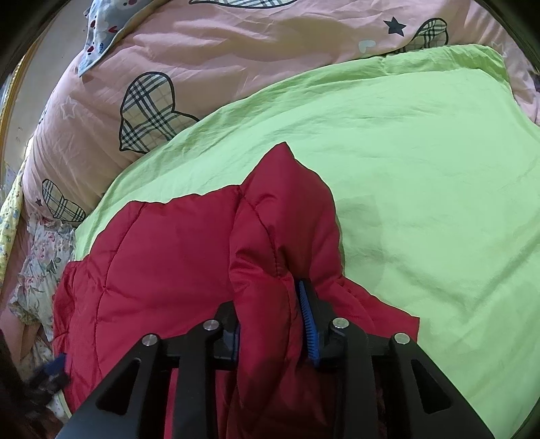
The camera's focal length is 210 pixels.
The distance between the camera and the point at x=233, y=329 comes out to 78 mm.
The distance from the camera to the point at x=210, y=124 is 316 mm.
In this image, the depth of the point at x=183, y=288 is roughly 117 mm.
